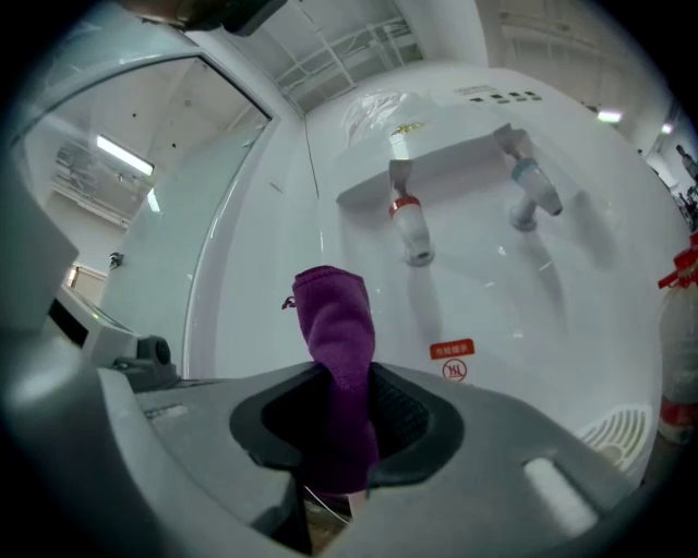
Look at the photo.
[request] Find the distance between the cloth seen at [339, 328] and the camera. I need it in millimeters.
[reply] 98 mm
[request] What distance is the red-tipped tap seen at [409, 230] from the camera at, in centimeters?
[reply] 10.9 cm
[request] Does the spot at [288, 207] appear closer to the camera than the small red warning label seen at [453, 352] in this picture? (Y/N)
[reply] N
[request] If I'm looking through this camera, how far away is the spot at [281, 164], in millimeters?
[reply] 918 mm
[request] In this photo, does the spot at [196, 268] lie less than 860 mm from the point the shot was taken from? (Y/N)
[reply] Y
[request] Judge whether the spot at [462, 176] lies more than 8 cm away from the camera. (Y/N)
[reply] Y
